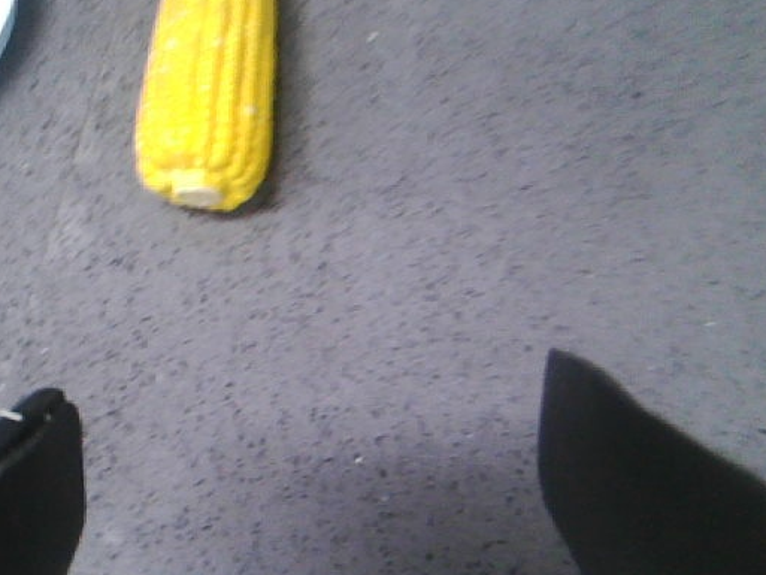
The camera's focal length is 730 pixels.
1. how far to the corn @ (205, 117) from gripper tips in each direction
Roughly is fine. Say it as you would aloud.
left: four centimetres, up: two centimetres, forward: seventeen centimetres
